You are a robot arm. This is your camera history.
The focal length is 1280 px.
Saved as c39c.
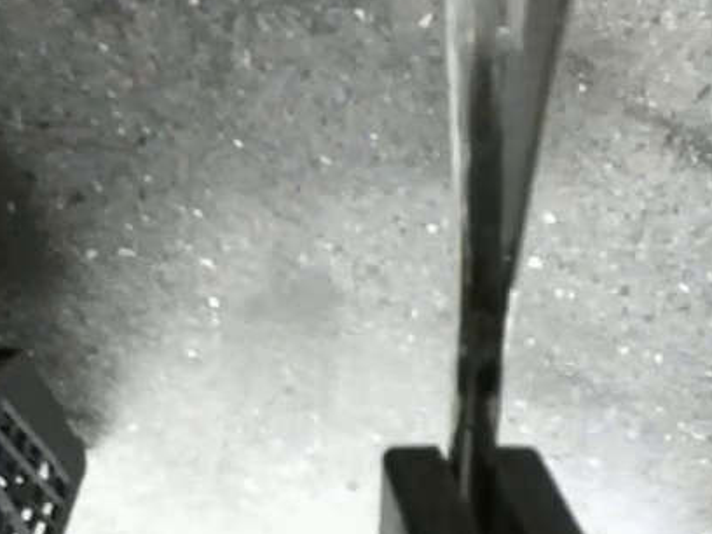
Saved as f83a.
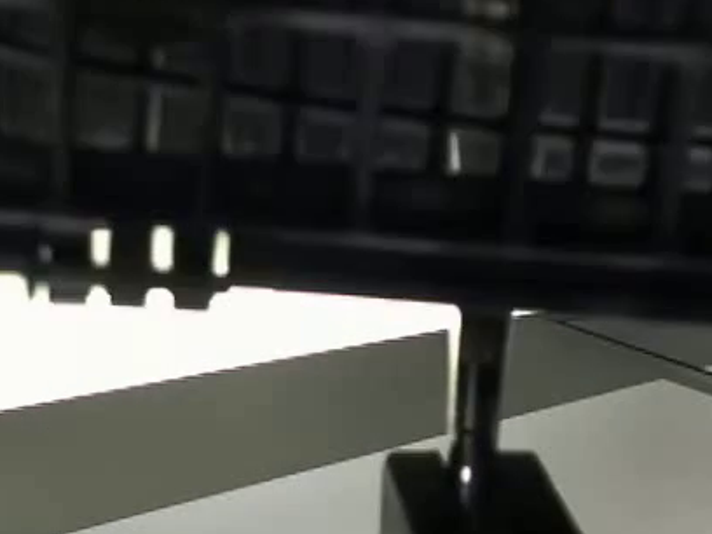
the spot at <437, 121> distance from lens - 12.7 centimetres
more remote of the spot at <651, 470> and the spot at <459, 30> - The spot at <651, 470>
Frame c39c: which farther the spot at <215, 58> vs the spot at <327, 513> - The spot at <327, 513>
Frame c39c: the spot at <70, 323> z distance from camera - 34.4 centimetres
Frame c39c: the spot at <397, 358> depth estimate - 34.1 centimetres
